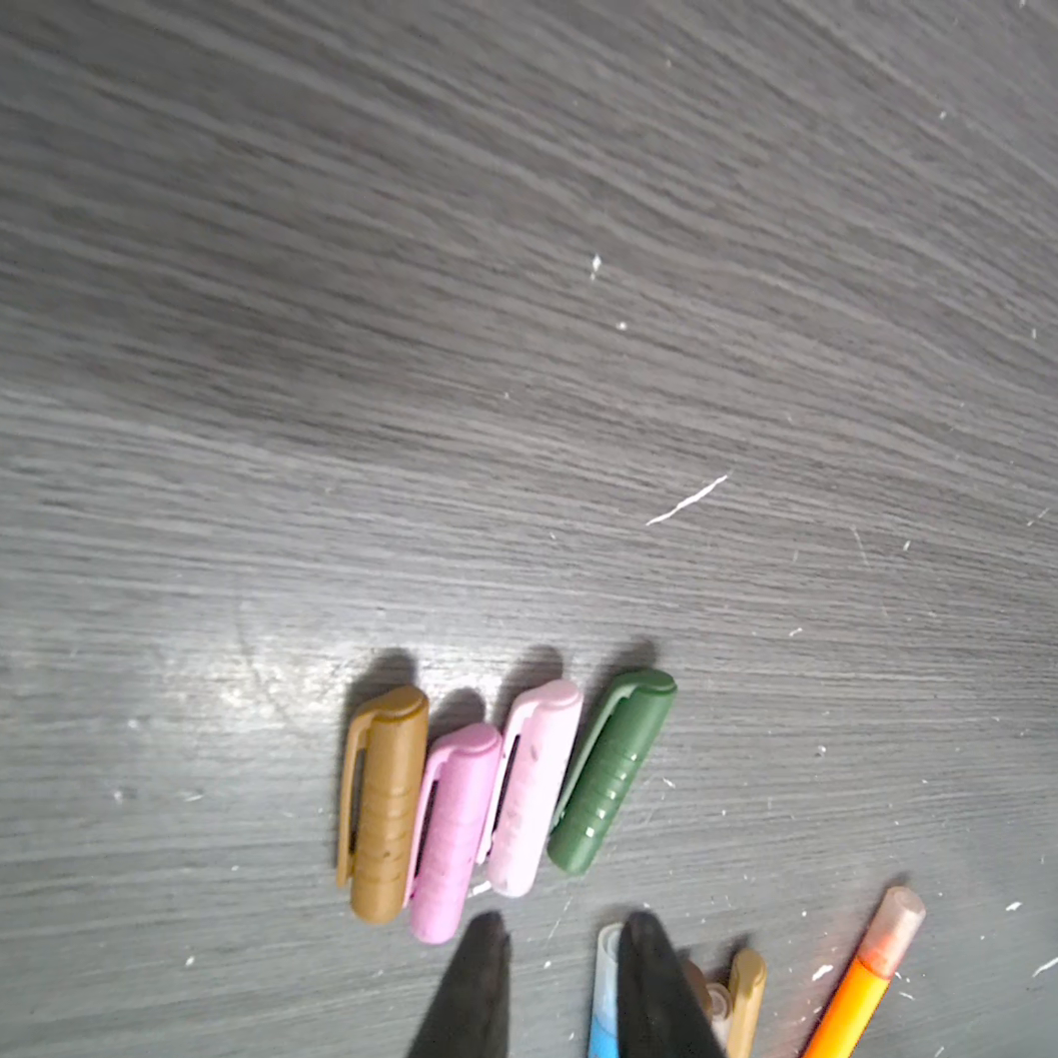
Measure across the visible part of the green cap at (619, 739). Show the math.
True size: about 5.8 cm
Edge pixels: (555, 863), (655, 670)
Apparent size = sqrt((655 - 555)^2 + (863 - 670)^2) = 217 px
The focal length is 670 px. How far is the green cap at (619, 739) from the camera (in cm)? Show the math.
Depth = focal length * true size / apparent size = 670 * 5.8 / 217 = 17.9 cm
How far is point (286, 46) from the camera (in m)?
0.10
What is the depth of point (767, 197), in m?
0.14
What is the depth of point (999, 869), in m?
0.33
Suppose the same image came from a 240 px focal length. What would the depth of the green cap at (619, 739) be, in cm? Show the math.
Depth = focal length * true size / apparent size = 240 * 5.8 / 217 = 6.4 cm
